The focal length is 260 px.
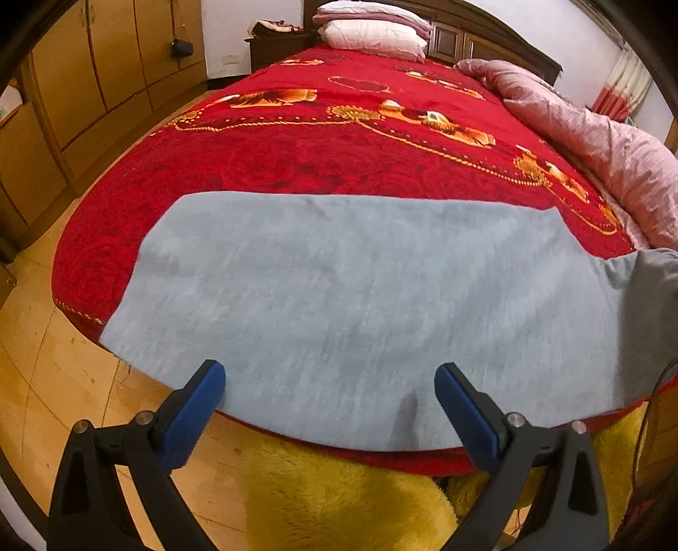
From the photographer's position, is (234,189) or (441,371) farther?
(234,189)

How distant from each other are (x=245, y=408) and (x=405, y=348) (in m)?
0.094

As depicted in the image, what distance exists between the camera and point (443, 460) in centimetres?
11.9

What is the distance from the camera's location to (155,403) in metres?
0.496

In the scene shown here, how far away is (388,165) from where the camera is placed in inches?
8.99

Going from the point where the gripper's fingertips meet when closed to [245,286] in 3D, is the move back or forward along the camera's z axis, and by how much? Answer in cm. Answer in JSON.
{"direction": "forward", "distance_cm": 2.3}

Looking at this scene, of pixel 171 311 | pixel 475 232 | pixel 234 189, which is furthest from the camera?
pixel 234 189

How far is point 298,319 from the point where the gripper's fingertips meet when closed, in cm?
2.8

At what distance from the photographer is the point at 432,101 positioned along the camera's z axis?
407 millimetres

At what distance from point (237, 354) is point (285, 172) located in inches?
6.29

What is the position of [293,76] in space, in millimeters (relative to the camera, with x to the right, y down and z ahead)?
(-86, -535, 486)

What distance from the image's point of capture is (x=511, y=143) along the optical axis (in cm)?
34.4

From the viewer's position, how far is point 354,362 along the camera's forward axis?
136 mm

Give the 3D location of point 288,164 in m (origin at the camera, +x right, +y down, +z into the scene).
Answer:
(-0.036, -0.116, 0.220)

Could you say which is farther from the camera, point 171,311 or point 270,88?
point 270,88

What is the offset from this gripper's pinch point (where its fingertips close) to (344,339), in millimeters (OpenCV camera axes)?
(10, -7, 11)

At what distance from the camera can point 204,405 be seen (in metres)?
0.088

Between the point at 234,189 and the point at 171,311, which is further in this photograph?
the point at 234,189

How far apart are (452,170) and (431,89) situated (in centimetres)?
52.9

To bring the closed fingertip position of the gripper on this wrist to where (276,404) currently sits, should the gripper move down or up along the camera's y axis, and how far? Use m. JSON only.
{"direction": "down", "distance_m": 0.025}

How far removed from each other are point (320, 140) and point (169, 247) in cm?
19.5

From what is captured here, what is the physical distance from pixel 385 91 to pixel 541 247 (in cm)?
46.5

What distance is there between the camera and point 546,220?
0.634 ft

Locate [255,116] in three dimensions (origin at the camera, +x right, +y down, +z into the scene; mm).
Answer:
(-99, -238, 291)

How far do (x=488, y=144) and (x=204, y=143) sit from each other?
41.7cm

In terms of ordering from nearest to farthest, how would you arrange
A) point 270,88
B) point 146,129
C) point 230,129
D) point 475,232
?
point 475,232
point 230,129
point 270,88
point 146,129

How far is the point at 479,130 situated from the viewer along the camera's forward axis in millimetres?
346
